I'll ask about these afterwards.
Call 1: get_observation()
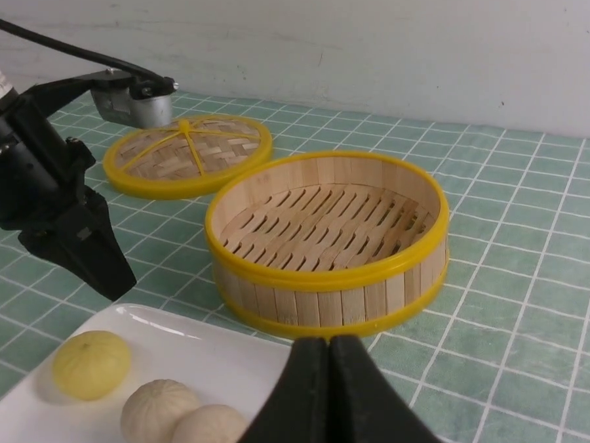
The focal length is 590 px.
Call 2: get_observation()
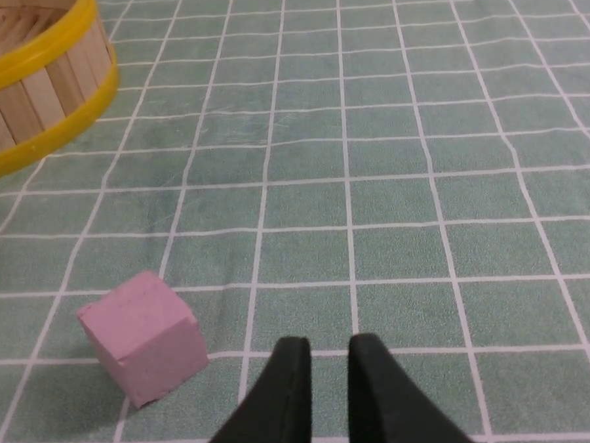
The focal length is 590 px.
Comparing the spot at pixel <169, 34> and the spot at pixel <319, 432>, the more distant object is the spot at pixel <169, 34>.
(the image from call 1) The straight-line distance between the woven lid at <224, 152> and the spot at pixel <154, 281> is 9.2 inches.
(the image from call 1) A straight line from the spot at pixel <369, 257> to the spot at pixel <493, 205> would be 7.6 inches long.
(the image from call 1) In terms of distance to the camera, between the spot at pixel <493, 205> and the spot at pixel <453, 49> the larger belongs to the spot at pixel <453, 49>.
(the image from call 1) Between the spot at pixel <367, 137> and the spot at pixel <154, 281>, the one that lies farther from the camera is the spot at pixel <367, 137>.
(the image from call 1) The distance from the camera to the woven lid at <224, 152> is 30.0 inches.
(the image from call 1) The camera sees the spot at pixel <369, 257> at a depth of 20.7 inches.
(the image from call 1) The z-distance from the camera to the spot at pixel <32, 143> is 13.8 inches.
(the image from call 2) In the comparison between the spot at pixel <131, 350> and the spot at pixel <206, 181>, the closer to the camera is the spot at pixel <131, 350>.
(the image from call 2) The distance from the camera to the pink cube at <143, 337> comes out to 8.9 inches.
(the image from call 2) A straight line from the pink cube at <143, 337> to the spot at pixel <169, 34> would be 13.9 inches long.
